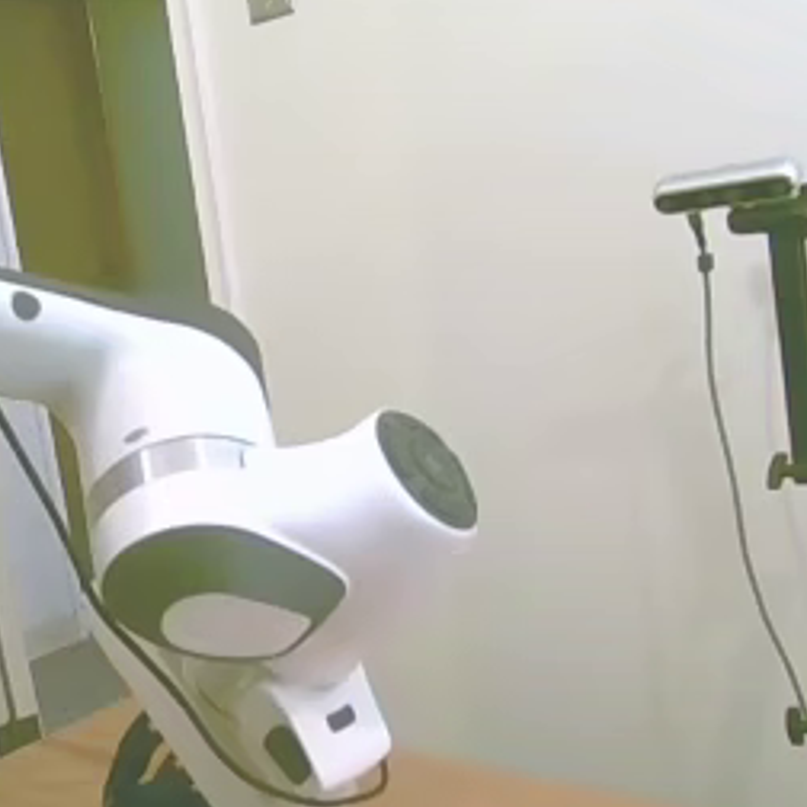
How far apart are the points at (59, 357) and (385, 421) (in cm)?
15.5
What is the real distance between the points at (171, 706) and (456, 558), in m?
0.213
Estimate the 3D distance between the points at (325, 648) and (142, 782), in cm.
20.0
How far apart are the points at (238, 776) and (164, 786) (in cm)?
7.2
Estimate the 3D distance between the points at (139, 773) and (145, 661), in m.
0.082
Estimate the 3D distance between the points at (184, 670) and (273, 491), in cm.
19.2
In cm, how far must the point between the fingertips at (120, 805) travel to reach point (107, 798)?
1.5
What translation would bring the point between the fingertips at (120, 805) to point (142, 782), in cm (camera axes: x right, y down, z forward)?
2.0, -2.1, -3.7
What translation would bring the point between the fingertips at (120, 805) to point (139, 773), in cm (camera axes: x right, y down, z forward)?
1.8, -2.7, -3.8
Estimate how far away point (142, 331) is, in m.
0.597
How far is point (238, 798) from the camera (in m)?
0.706
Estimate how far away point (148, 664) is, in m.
0.726
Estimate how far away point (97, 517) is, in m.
0.567
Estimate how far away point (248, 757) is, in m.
0.697
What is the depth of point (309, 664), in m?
0.635
